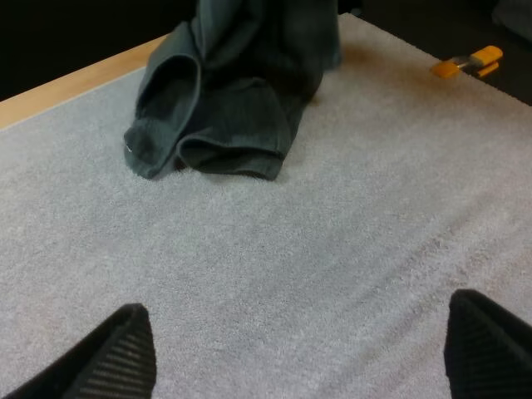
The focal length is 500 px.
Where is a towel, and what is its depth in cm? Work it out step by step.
Location: (225, 108)
Opposite edges: (139, 90), (317, 90)
Apparent size = 317 - 139 = 178 px
Real size ≈ 21.5 cm
Distance from the camera = focal length · real size / apparent size = 500 · 21.5 / 178 = 60.4 cm
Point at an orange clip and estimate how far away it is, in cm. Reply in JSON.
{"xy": [469, 62], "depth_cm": 71.1}
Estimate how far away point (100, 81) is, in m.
0.644
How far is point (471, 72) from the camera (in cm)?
69.9
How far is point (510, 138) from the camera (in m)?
0.601
